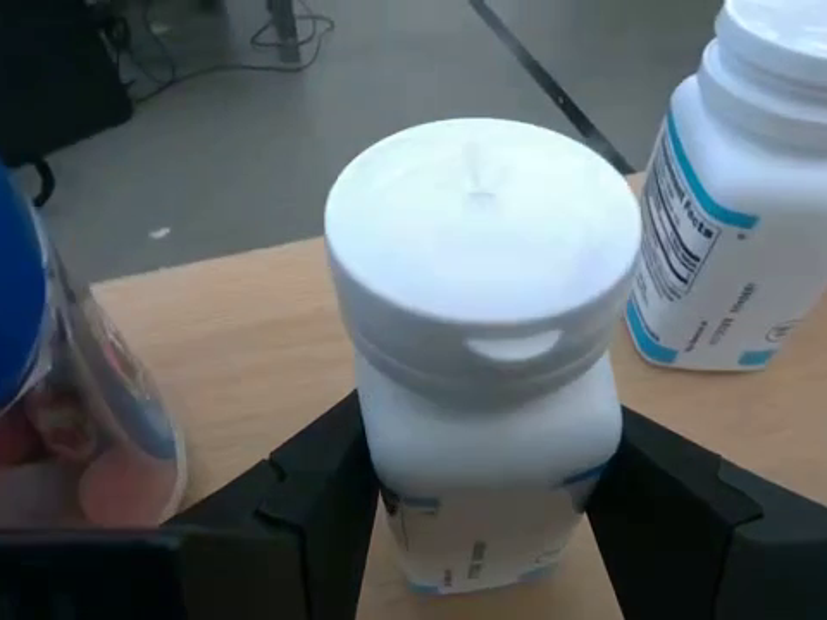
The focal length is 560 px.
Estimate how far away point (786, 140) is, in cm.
10.1
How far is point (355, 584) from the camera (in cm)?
8.3
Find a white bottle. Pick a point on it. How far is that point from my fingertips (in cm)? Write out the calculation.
Where the fingertips would meet: at (484, 408), depth ≈ 10.9 cm
White bottle: at (486, 217), depth ≈ 7.1 cm
Forward = object depth − fingertip depth = 7.1 − 10.9 = -3.8 cm
Right of the fingertips ≈ -0.3 cm
Down from the fingertips ≈ -3.1 cm
Distance = √(forward² + right² + down²) = √((-3.8)² + (-0.3)² + (-3.1)²) = 4.9 cm
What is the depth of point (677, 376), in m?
0.151
